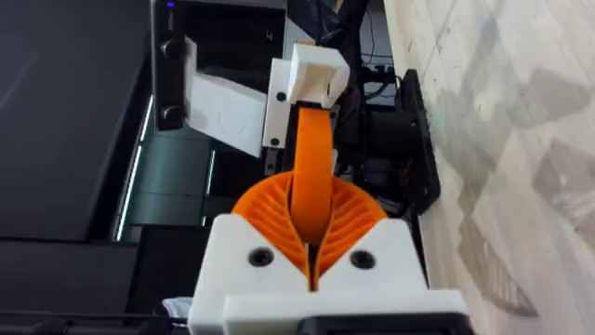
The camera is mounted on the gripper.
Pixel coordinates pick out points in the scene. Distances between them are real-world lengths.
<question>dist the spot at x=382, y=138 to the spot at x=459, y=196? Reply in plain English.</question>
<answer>The distance separating the spot at x=382, y=138 and the spot at x=459, y=196 is roughly 11.2 cm.</answer>
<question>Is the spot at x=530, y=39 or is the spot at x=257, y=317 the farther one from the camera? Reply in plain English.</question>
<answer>In terms of distance to the camera, between the spot at x=530, y=39 and the spot at x=257, y=317 the larger belongs to the spot at x=530, y=39.</answer>
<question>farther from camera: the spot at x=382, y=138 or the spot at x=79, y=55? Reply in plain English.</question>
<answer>Of the pair the spot at x=382, y=138 and the spot at x=79, y=55, the one farther out is the spot at x=79, y=55.</answer>
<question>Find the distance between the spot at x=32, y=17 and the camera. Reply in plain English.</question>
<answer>Seen from the camera, the spot at x=32, y=17 lies at a depth of 287.4 cm.</answer>
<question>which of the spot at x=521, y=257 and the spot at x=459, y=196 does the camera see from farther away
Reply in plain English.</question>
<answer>Ranking the spot at x=521, y=257 and the spot at x=459, y=196 by depth, the farther comes out as the spot at x=459, y=196.</answer>
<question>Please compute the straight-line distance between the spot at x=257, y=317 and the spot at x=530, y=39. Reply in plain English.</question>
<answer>The distance from the spot at x=257, y=317 to the spot at x=530, y=39 is 28.5 cm.</answer>
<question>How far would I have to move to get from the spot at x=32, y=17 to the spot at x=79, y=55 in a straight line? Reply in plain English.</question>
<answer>Going straight from the spot at x=32, y=17 to the spot at x=79, y=55 covers 59.0 cm.</answer>
